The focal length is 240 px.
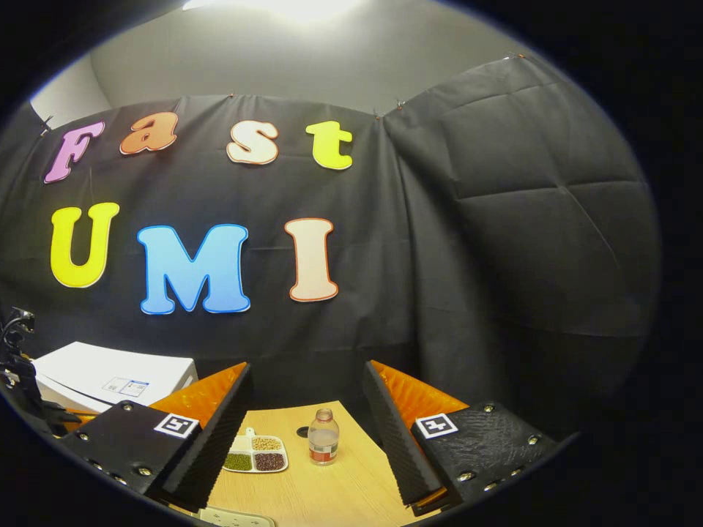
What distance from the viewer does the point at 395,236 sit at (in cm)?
79.0

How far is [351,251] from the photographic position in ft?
2.66

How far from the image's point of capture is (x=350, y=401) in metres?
0.71

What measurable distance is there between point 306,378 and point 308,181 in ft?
2.54

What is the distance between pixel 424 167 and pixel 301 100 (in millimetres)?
636

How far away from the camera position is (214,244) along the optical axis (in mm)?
598

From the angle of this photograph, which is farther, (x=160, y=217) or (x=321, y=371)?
(x=321, y=371)

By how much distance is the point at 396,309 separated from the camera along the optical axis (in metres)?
0.77

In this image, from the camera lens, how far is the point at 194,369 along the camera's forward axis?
0.41 metres

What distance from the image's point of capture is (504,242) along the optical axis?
20.03 inches

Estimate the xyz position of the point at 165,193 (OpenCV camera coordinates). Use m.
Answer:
(-0.556, -0.254, 0.517)

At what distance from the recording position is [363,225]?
82.1 centimetres

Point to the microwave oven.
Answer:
[115,380]

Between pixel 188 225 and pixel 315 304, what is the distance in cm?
49.5

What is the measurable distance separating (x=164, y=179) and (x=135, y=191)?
0.352 ft

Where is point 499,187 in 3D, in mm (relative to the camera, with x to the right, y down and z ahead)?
(407, -227, 504)

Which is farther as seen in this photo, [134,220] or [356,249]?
[356,249]
